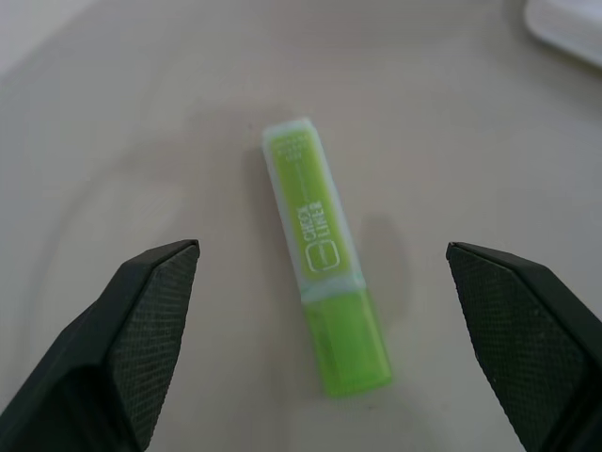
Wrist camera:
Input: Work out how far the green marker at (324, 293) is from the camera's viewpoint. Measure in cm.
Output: 12.4 cm
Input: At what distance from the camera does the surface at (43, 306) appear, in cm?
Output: 14.5 cm
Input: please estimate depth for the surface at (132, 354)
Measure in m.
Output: 0.063 m
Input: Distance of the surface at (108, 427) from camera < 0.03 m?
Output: no
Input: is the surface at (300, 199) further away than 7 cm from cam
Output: yes
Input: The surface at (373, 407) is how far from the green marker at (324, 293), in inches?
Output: 1.5 in
